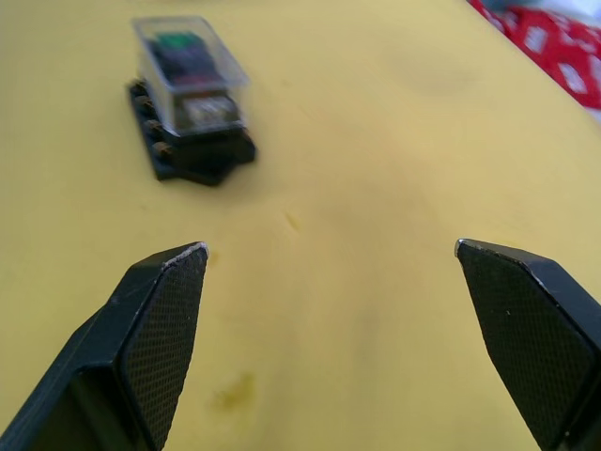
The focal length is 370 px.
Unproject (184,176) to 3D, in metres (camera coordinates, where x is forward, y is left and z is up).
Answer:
(0.174, 0.054, 0.022)

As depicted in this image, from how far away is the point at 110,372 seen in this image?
2.17 inches

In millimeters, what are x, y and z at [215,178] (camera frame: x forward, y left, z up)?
(176, 40, 21)

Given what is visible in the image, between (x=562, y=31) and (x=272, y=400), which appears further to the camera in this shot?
(x=562, y=31)

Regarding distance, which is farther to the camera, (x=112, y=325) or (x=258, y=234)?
(x=258, y=234)

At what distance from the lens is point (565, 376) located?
62 mm

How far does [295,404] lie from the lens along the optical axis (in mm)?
129

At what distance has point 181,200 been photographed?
6.64 inches

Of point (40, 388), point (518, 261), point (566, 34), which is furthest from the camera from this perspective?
point (566, 34)

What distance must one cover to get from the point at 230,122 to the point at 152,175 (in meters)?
0.044

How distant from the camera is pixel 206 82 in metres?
0.165

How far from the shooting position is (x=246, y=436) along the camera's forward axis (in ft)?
0.393

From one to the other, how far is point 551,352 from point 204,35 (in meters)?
0.194

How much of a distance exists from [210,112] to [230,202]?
0.042m

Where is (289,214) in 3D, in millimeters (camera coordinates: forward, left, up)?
(178, 5, 4)

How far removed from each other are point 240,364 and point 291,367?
0.062ft

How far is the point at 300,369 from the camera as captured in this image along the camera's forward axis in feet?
0.450

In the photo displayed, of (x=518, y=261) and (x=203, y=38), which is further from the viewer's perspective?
(x=203, y=38)

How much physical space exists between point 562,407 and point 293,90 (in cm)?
20.7

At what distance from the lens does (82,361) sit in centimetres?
5.6

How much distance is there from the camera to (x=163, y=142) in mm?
176

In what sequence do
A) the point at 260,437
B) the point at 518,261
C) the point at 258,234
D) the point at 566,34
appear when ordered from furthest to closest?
the point at 566,34
the point at 258,234
the point at 260,437
the point at 518,261
